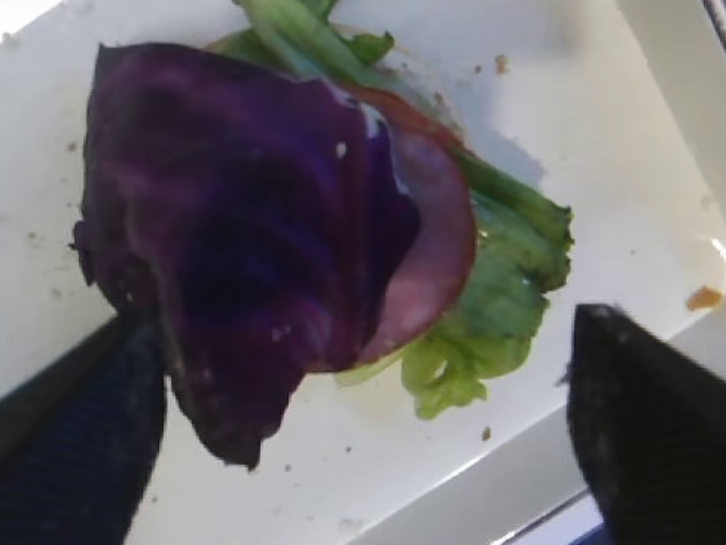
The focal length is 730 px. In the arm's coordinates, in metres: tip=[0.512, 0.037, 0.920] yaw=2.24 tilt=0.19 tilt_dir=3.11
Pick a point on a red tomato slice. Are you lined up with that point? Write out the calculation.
Red tomato slice: at (429, 247)
Going straight down, the gripper lands at: (349, 297)
Gap right in the image ≈ 0.017 m
Gap up in the image ≈ 0.008 m
Image right, in the arm's axes = (cos(yaw), sin(yaw)) = (cos(2.24), sin(2.24)) = (-0.620, 0.784)
Image up, in the arm's axes = (-sin(yaw), cos(yaw)) = (-0.784, -0.620)
Move = gap right * image right + gap up * image up = 0.017 * (-0.620, 0.784) + 0.008 * (-0.784, -0.620) = (-0.017, 0.008) m
Goal = tip + move = (0.512, 0.037) + (-0.017, 0.008) = (0.495, 0.045) m
Distance to move = sqrt((-0.017)^2 + 0.008^2) = 0.019 m
Lined up (within 0.02 m)? 0.019 < 0.02, so yes
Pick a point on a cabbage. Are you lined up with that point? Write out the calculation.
Cabbage: at (244, 241)
Going straight down, the gripper lands at: (349, 297)
Gap right in the image ≈ -0.021 m
Gap up in the image ≈ 0.013 m
Image right, in the arm's axes = (cos(yaw), sin(yaw)) = (cos(2.24), sin(2.24)) = (-0.620, 0.784)
Image up, in the arm's axes = (-sin(yaw), cos(yaw)) = (-0.784, -0.620)
Move = gap right * image right + gap up * image up = -0.021 * (-0.620, 0.784) + 0.013 * (-0.784, -0.620) = (0.003, -0.025) m
Goal = tip + move = (0.512, 0.037) + (0.003, -0.025) = (0.515, 0.012) m
Distance to move = sqrt(0.003^2 + (-0.025)^2) = 0.025 m
Lined up (within 0.02 m)? 0.025 >= 0.02, so no
